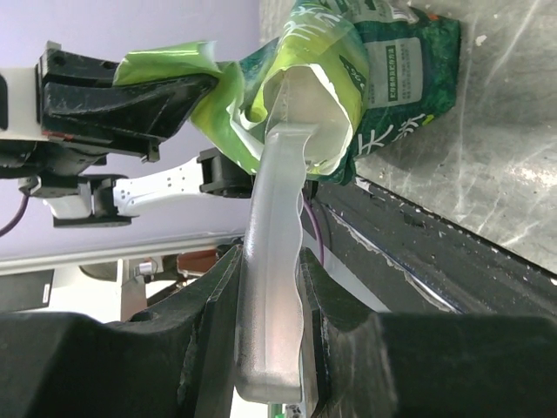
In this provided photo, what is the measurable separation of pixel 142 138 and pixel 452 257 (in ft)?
0.919

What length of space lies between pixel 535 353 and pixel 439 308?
285 mm

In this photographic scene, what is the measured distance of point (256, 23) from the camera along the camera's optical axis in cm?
75.9

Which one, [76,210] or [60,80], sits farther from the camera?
[76,210]

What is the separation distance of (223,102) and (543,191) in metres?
0.220

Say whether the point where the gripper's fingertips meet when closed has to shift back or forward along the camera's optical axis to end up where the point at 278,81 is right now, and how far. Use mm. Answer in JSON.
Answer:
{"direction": "forward", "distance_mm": 32}

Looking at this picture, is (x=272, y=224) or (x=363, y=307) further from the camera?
(x=272, y=224)

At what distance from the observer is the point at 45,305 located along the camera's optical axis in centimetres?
83.4

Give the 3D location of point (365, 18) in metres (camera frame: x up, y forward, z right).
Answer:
(0.122, 0.220, 0.052)

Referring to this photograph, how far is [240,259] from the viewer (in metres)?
0.121

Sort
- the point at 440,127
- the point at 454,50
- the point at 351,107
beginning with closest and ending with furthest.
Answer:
the point at 351,107, the point at 454,50, the point at 440,127

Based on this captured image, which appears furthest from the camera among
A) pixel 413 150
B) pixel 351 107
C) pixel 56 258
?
pixel 56 258

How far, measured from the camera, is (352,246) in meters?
0.420

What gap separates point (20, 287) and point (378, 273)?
2.964 feet

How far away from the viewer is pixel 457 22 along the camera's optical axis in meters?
0.246

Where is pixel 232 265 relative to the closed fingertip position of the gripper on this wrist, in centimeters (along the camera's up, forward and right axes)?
(-0.1, -3.7, -1.2)

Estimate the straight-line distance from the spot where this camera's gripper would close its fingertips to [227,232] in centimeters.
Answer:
75.6

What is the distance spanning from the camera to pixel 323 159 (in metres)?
0.184

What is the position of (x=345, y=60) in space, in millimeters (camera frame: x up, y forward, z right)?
(81, 189, 33)

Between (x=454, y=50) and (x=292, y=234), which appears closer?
(x=292, y=234)

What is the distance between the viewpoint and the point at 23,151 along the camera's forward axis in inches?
12.12

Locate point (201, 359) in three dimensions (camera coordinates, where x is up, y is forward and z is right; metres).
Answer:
(-0.030, 0.068, -0.017)

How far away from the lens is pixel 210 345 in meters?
0.075

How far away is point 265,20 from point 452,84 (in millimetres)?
526

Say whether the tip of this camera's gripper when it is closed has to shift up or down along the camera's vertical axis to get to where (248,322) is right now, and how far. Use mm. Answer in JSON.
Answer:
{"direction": "down", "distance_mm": 20}

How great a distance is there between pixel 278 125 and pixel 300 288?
0.318 feet

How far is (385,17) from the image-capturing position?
8.88 inches
